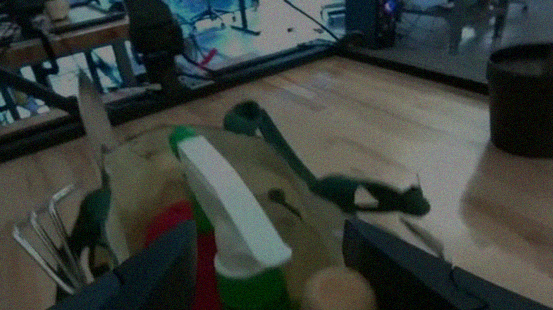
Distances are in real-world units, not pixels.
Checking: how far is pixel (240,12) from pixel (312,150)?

Roughly 4.62 m.

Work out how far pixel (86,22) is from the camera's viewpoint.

Its depth is about 1.59 m.

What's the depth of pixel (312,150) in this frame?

About 0.51 m from the camera.

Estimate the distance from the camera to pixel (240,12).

That's 4.77 m.

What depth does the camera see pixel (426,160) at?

About 0.46 m from the camera.

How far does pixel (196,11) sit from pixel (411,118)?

About 4.81 m, straight-line.

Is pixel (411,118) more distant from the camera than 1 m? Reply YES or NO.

NO

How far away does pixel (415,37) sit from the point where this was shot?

It's 3.67 m away.

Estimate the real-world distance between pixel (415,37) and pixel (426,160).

approx 3.55 m

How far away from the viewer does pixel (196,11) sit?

It's about 4.87 m away.

